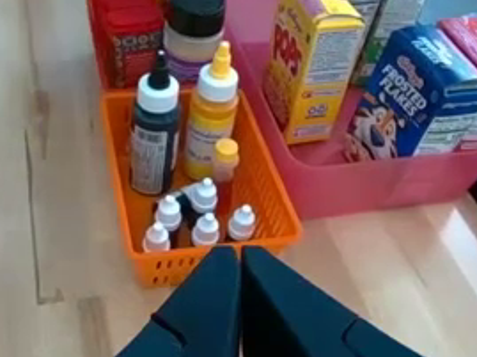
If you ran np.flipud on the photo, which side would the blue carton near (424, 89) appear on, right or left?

Right

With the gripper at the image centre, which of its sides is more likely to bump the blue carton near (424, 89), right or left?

Right

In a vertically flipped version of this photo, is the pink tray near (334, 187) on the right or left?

Right

